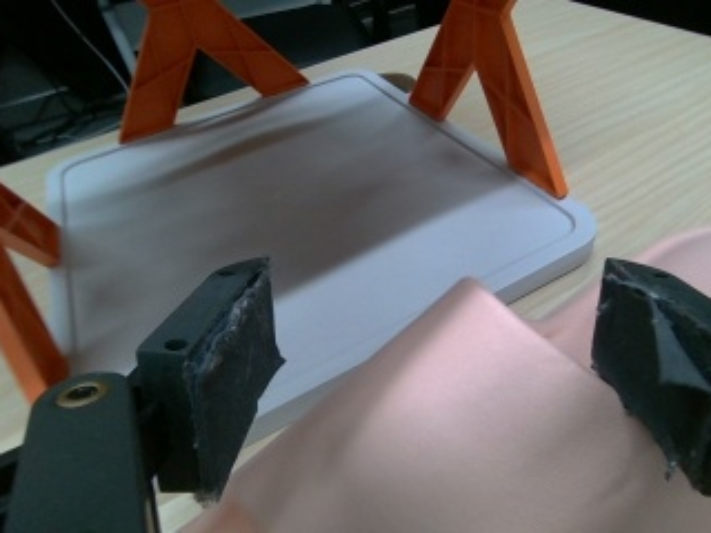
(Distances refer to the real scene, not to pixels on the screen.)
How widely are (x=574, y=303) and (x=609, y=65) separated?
0.850 ft

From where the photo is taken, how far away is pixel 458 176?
26.5cm

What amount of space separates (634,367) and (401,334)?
110 mm

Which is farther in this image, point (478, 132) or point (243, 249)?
point (478, 132)

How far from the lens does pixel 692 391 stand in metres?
0.070

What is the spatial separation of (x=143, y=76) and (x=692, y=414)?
14.19 inches

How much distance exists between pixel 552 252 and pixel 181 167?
0.763ft

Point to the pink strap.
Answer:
(478, 409)

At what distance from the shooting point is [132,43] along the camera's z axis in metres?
1.682

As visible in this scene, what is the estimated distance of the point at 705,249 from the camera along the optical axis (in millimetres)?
202

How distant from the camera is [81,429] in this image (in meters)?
0.060

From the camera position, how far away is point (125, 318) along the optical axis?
226 millimetres

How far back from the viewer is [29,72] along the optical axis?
1890 millimetres

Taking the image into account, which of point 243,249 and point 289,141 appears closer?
point 243,249

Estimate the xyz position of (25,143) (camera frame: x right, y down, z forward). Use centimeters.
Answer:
(-118.4, -44.4, 182.5)

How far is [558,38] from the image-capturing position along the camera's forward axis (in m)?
0.410

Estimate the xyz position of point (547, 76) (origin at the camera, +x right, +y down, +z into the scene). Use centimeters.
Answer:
(14.9, -14.8, 36.2)

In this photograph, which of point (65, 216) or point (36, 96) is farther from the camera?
point (36, 96)
